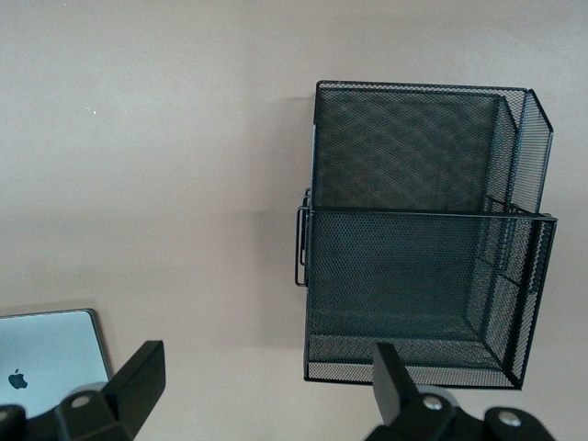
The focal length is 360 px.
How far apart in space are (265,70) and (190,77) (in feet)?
0.33

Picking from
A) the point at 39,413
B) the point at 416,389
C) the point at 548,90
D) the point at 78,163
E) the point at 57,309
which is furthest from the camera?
the point at 39,413

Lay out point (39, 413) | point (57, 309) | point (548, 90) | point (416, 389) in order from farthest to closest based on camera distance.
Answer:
point (39, 413)
point (57, 309)
point (548, 90)
point (416, 389)

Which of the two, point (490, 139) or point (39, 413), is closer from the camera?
point (490, 139)

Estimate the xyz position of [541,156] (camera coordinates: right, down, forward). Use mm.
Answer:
(258, -69, 370)

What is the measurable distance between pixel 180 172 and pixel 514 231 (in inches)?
17.28

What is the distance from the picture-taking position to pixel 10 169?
512 millimetres

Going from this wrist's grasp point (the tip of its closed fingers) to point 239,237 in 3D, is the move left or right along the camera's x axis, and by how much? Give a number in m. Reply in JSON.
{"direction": "left", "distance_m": 0.073}

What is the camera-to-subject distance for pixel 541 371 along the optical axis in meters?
0.55

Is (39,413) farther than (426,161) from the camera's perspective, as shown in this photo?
Yes

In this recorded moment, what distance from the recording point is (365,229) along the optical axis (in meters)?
0.39

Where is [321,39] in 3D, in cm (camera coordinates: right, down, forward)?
(3.2, -23.7, 45.8)

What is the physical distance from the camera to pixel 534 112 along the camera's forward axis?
1.268 feet

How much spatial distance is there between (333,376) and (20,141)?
533 millimetres

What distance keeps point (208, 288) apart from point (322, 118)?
30.4cm

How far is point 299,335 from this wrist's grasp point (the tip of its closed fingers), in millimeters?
412

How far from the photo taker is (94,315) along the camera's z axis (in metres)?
0.56

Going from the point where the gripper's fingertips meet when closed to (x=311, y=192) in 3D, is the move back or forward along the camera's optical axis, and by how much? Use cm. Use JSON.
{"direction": "forward", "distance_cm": 21.7}

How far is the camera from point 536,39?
448 mm

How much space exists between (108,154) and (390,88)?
396 mm

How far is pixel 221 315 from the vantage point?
555 millimetres

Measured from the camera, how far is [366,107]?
47.3 cm

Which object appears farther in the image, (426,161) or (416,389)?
(426,161)

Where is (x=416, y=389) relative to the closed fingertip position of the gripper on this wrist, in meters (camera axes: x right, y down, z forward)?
(0.051, -0.004, -0.047)

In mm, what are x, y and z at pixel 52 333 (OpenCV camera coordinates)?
(-389, 177, 562)

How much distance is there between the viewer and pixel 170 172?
1.658 ft

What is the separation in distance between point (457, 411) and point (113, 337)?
59.4cm
